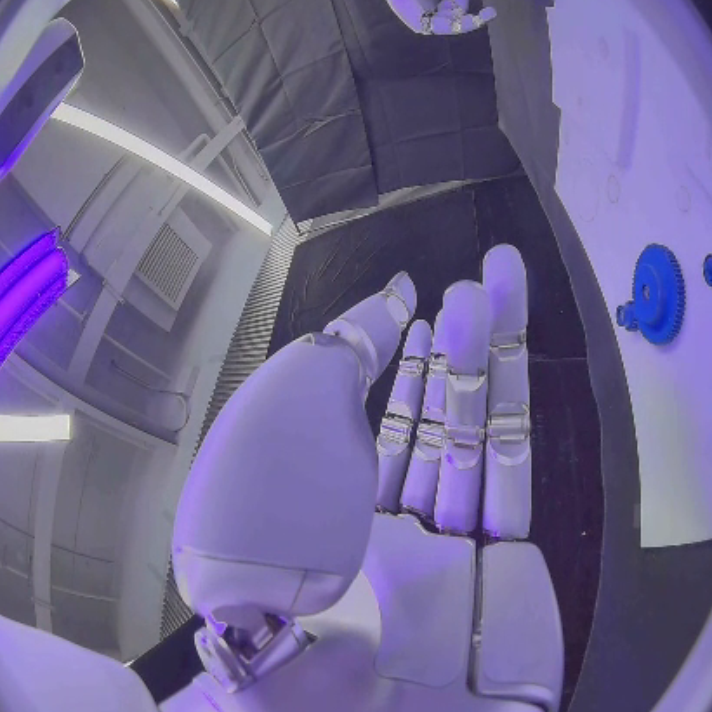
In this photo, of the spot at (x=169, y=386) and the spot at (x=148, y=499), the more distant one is the spot at (x=169, y=386).
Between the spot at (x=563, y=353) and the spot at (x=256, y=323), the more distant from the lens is the spot at (x=256, y=323).
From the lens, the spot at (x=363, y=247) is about 1.18m away.
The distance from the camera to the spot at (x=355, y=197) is 1.29m.
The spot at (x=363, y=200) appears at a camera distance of 1.30m.
